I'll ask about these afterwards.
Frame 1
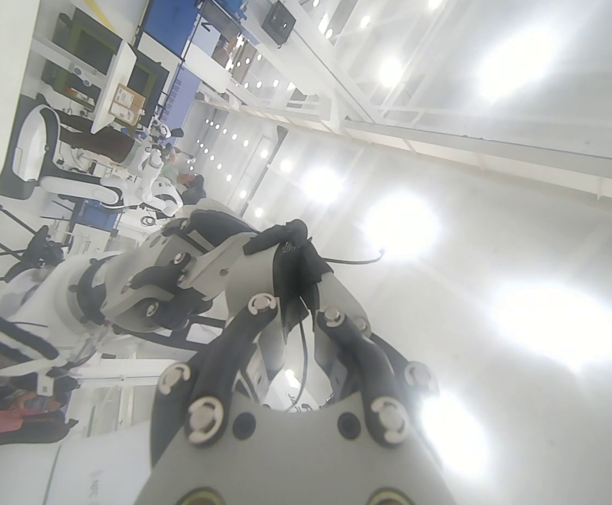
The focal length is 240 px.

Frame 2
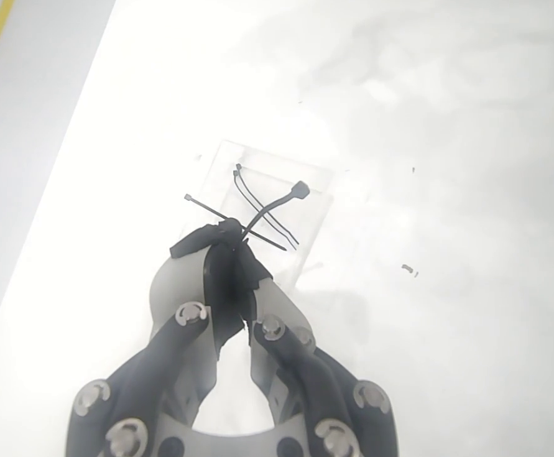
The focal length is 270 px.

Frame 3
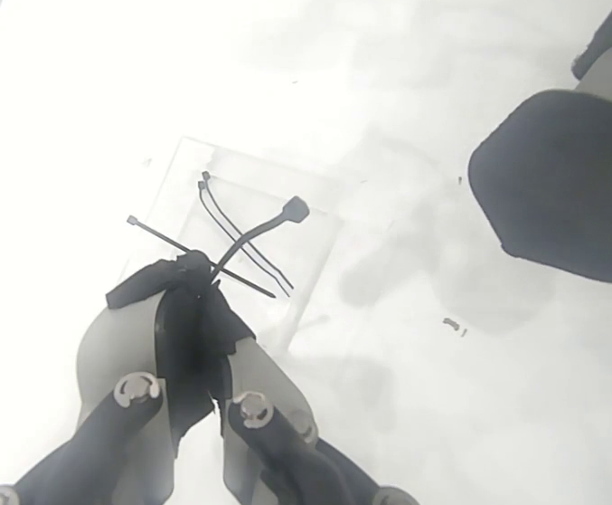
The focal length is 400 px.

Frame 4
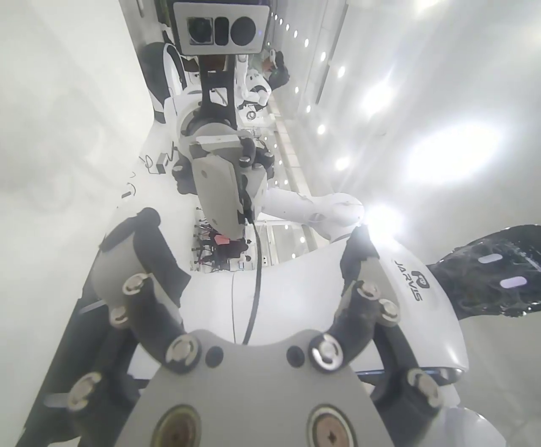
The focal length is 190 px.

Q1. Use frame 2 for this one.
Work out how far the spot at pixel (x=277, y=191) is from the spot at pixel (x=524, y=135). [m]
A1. 0.18 meters or so.

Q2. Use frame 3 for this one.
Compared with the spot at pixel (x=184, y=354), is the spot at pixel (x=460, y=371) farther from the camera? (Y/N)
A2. Y

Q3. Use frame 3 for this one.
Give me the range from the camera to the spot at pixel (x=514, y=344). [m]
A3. Roughly 0.23 meters.

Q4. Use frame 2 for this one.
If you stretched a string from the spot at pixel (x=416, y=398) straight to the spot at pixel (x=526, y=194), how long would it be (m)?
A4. Close to 0.16 meters.

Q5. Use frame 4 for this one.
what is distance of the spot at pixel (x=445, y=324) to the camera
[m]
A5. It's roughly 0.32 meters from the lens.

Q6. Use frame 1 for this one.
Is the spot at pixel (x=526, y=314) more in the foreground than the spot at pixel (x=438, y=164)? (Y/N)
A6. Y

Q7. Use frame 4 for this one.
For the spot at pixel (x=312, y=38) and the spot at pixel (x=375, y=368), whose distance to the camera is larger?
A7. The farther one is the spot at pixel (x=312, y=38).

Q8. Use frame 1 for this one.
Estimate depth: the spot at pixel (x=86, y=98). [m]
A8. Estimated at 2.39 meters.

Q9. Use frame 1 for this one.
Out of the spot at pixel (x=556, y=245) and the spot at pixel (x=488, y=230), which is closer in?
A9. The nearer one is the spot at pixel (x=556, y=245).

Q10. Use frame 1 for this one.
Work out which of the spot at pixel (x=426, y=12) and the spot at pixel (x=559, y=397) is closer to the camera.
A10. Looks like the spot at pixel (x=559, y=397).

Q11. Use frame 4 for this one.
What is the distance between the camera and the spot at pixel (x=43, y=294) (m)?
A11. Roughly 0.22 meters from the viewpoint.

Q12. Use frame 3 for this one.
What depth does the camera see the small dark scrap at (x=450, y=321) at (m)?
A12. About 0.23 meters from the camera.

